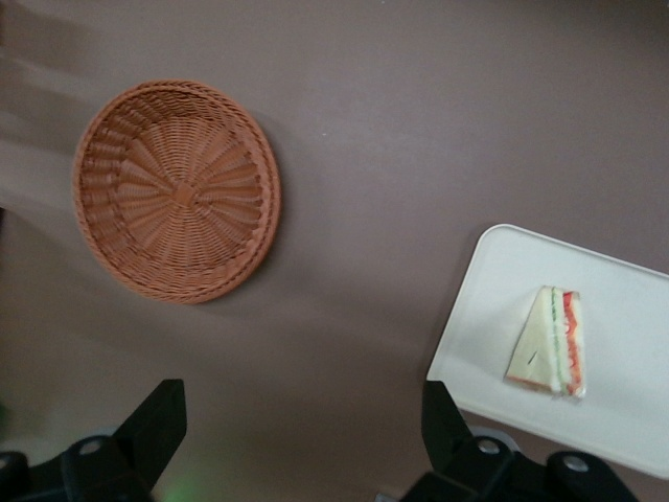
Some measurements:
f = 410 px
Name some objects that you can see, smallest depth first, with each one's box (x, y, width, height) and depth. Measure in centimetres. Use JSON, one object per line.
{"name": "wrapped sandwich", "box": [506, 287, 79, 110], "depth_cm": 48.6}
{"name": "white rectangular tray", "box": [428, 225, 241, 253], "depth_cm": 55.9}
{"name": "brown wicker basket", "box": [73, 81, 207, 222], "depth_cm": 57.2}

